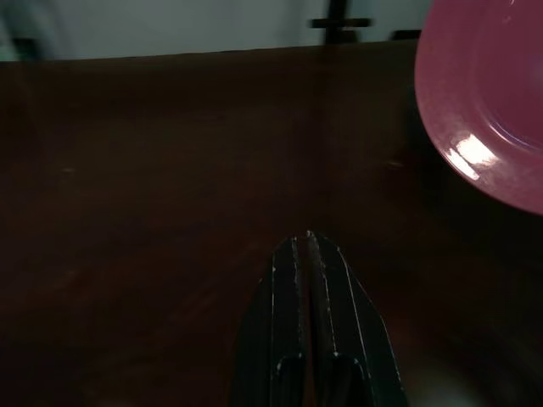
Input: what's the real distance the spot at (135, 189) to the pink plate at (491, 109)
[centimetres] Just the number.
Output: 28
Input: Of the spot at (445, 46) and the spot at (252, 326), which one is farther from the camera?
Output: spot at (445, 46)
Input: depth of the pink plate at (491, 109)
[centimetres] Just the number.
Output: 24
